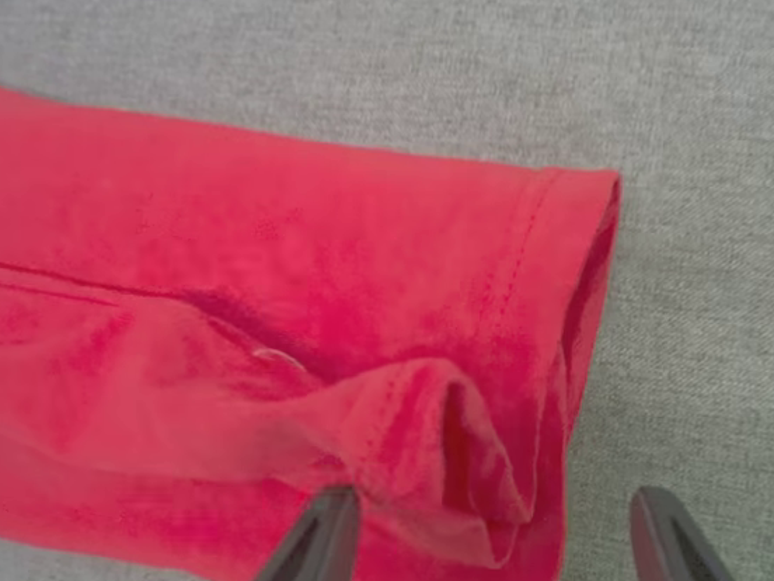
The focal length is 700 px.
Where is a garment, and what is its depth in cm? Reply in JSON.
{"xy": [82, 274], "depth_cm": 17.1}
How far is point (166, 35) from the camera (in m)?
0.190
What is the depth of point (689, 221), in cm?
16.0
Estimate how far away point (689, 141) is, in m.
0.162
